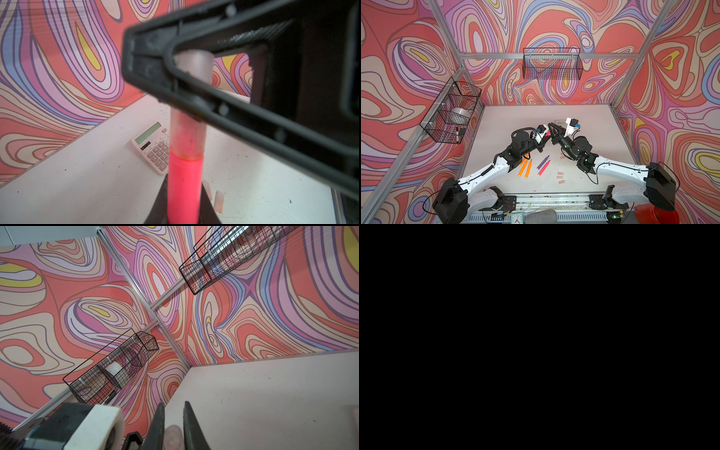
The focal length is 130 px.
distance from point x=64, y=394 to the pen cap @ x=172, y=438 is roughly 23.7 inches
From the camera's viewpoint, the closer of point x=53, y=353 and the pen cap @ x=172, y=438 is the pen cap @ x=172, y=438.
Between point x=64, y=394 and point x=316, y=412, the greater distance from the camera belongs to point x=64, y=394.
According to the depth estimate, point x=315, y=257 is 13.4 inches from the camera.
